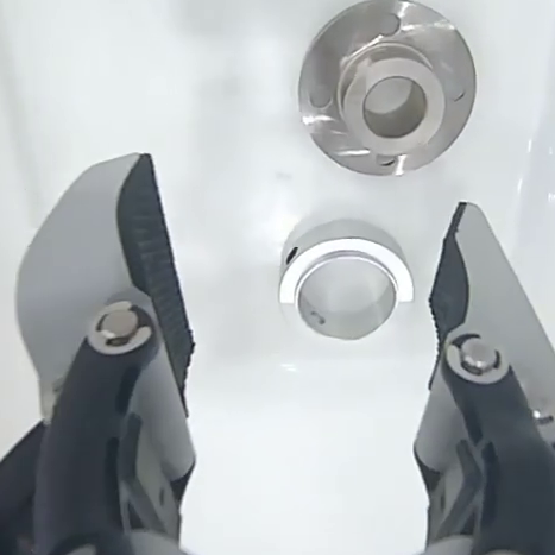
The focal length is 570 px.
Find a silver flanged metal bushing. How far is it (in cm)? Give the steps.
Position in the image: (390, 76)
Opposite edges: (322, 150), (449, 23)
Size in the image = sqrt((449 - 322)**2 + (150 - 23)**2) = 180 px
Real size ~ 5.5 cm
Distance = focal length * real size / size in the image = 570 * 5.5 / 180 = 17.4 cm
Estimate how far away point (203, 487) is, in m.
0.27
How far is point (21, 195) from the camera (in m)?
0.20
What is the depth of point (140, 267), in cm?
9.7
